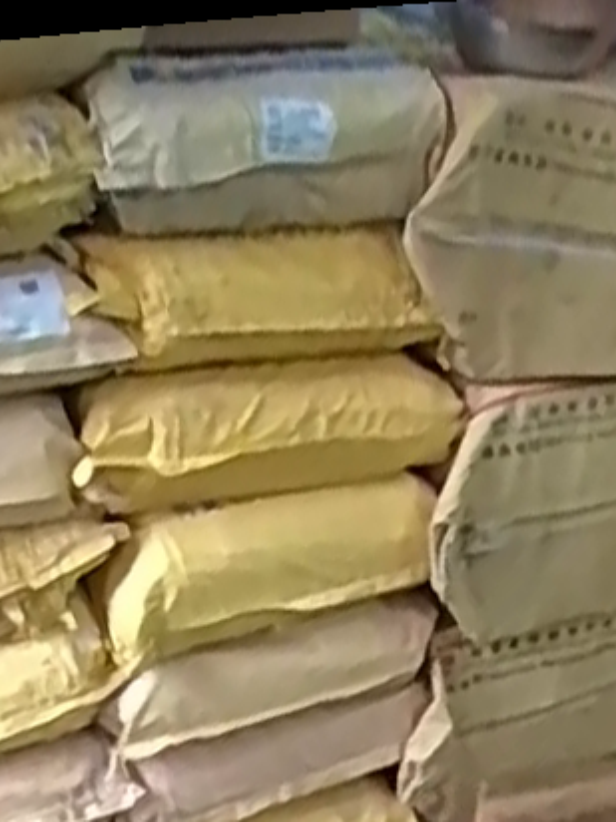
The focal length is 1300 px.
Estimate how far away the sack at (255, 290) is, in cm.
139.9
